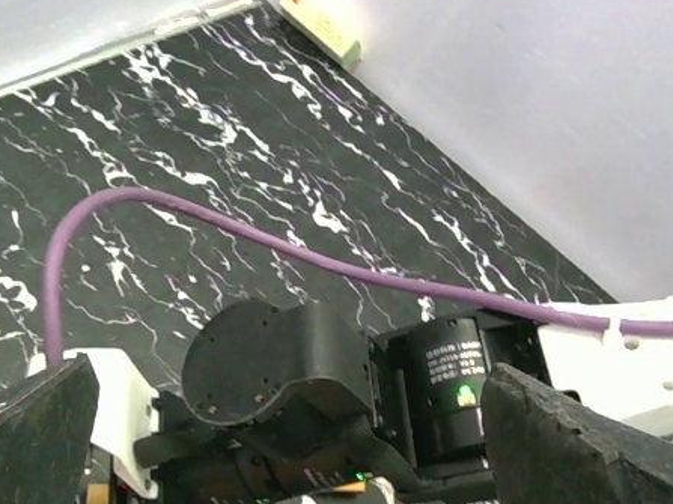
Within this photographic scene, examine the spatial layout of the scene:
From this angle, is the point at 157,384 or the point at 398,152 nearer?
the point at 157,384

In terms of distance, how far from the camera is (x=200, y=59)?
756 millimetres

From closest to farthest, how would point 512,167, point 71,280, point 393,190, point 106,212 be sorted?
point 71,280 < point 106,212 < point 393,190 < point 512,167

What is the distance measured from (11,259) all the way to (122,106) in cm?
22.2

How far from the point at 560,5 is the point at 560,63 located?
61mm

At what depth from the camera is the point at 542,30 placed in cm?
74.8

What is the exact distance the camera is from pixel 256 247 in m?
0.618

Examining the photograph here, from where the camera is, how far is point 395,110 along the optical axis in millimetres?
858

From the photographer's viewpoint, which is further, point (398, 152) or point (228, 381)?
point (398, 152)

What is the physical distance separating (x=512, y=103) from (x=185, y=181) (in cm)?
40.8

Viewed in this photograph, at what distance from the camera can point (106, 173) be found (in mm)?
597

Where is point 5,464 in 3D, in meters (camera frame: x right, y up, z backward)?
(-0.055, -0.035, -0.101)

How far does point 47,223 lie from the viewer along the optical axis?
0.536 meters

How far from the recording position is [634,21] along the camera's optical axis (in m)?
0.696

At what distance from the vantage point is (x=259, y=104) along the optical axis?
29.57 inches

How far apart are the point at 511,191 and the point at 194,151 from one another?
0.405m

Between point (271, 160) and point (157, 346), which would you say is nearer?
point (157, 346)

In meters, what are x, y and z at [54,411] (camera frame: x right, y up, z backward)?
(-0.055, -0.031, -0.122)

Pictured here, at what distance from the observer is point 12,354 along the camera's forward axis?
1.500 ft

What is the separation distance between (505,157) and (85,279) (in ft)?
1.771

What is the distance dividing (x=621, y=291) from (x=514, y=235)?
0.151 metres

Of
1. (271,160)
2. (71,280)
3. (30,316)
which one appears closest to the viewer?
(30,316)

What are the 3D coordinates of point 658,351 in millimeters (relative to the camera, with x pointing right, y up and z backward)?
(135, -42, -280)
